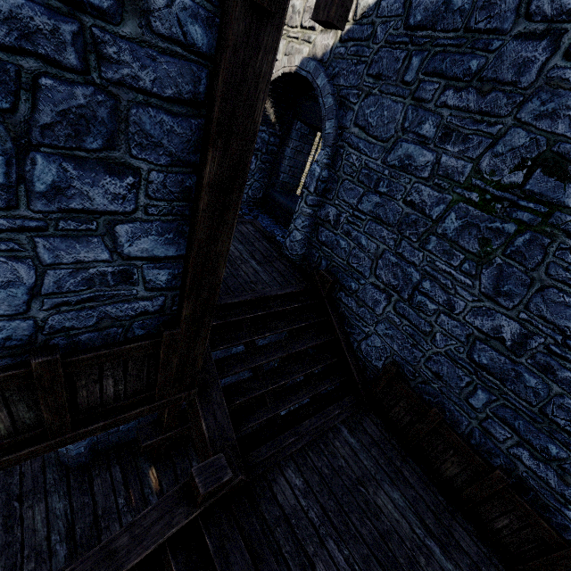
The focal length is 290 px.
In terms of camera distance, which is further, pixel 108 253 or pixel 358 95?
pixel 358 95

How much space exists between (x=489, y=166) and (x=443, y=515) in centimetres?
499

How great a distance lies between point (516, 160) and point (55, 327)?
5.12 m

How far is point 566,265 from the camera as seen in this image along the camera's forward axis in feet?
10.8

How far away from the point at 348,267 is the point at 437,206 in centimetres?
191

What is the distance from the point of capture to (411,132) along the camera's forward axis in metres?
4.41

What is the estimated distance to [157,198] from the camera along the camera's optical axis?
201cm

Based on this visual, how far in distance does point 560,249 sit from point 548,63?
2.08 meters

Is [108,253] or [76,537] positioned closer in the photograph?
[108,253]

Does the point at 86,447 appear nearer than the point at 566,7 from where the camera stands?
No

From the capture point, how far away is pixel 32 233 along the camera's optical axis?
5.63 feet

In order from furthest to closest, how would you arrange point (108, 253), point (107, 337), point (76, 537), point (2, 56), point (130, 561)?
point (76, 537) > point (130, 561) > point (107, 337) > point (108, 253) > point (2, 56)

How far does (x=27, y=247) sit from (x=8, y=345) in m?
0.83

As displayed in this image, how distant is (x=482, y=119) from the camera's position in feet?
12.2

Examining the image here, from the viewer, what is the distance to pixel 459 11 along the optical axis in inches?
148

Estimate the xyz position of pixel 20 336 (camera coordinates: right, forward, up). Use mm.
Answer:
(-1902, 2053, -369)

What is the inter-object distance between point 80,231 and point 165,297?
89cm

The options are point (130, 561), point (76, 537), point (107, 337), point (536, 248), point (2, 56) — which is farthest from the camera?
point (76, 537)

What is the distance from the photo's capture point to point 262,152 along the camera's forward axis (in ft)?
26.8

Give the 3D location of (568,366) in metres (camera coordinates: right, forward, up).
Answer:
(3.34, 3.36, -0.95)

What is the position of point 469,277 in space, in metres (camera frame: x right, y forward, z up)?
(2.61, 4.04, 0.12)

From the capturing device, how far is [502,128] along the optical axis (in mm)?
3568

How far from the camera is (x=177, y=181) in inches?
79.5
